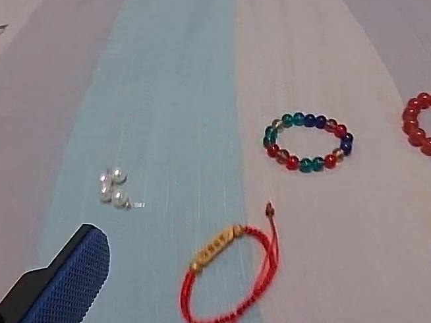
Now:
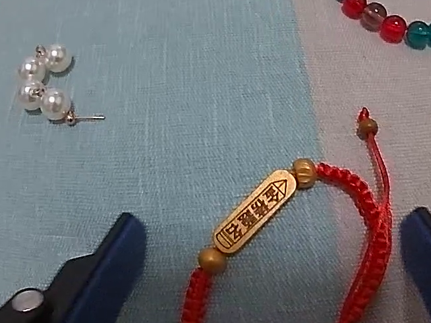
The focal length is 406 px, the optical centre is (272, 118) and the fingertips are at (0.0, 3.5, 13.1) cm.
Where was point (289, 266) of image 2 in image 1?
[230, 271]
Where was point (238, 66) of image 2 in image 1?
[211, 181]
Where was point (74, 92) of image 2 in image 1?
[128, 192]
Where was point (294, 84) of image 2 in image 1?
[237, 190]
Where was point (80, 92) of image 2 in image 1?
[131, 192]
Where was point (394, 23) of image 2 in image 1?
[292, 160]
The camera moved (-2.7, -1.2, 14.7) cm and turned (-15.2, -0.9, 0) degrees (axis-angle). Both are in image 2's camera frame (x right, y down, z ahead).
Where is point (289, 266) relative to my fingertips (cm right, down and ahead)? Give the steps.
In image 1: (230, 271)
Lens distortion: too large to triangulate
Depth by eye ≈ 11.0 cm
Right of the camera ≈ 0.5 cm
Down from the camera ≈ 4.2 cm
Offset = (right, down, depth) - fingertips = (0.5, 4.2, 11.0) - (0.0, 3.5, 13.1) = (0.5, 0.7, -2.1) cm
Would the fingertips close on that exact spot? yes
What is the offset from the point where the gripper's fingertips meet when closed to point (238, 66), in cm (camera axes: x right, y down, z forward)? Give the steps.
In image 1: (211, 181)
Lens distortion: small
With the camera's turn undone = (211, 181) rotated by (15.2, 0.9, 0) degrees = (218, 73)
Shift in x = 218 - 238 = -20 px
Pixels from centre = 218 - 272 = -54 px
Depth = (focal length * move right - pixels from centre * move ahead) / shift = (406 * (-2.7) - (-54) * 14.7) / (-20) = (-1096.2 - (-793.8)) / (-20) = -302.4 / (-20) = 15.1 cm
Right of the camera = (x - centre x) * depth / focal length = (238 - 272) * 15.1 / 406 = -1.3 cm
Down from the camera = (y - centre y) * depth / focal length = (66 - 118) * 15.1 / 406 = -1.9 cm
Offset = (right, down, depth) - fingertips = (-1.3, -1.9, 15.1) - (0.0, 3.5, 13.1) = (-1.3, -5.4, 2.0) cm
Would the fingertips close on that exact spot? no
